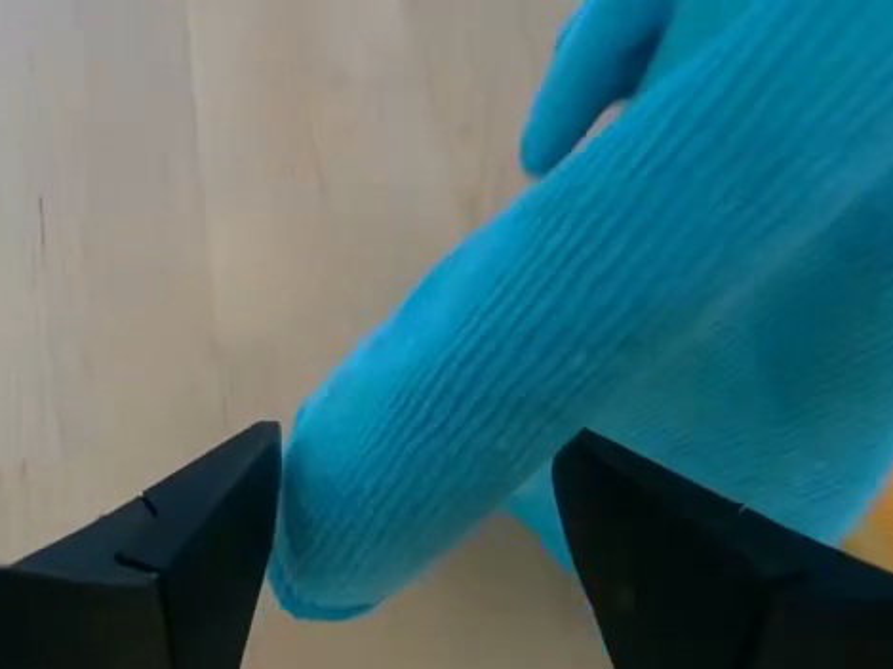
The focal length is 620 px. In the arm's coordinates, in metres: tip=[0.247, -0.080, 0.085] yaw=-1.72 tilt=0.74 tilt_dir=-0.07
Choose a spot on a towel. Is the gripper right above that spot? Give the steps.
Towel: pixel (587, 363)
Going straight down, the gripper lands at: (420, 457)
Error right in the picture: about 0.022 m
Error up in the picture: about 0.004 m
Picture right, in the arm's axes = (cos(yaw), sin(yaw)) = (cos(-1.72), sin(-1.72)) = (-0.149, -0.989)
Picture up, in the arm's axes = (-sin(yaw), cos(yaw)) = (0.989, -0.149)
Move = error right * picture right + error up * picture up = 0.022 * (-0.149, -0.989) + 0.004 * (0.989, -0.149) = (0.001, -0.022) m
New position = tip + move = (0.247, -0.080) + (0.001, -0.022) = (0.248, -0.102) m
Distance to move = sqrt(0.001^2 + (-0.022)^2) = 0.022 m
Lined up (within 0.02 m)? 0.022 >= 0.02, so no
